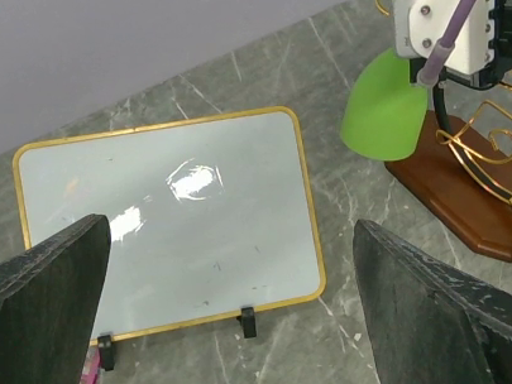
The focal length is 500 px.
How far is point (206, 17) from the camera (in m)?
0.701
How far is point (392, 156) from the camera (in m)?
0.506
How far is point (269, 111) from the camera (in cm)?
53.5
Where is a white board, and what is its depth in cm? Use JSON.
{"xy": [206, 198], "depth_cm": 52.0}
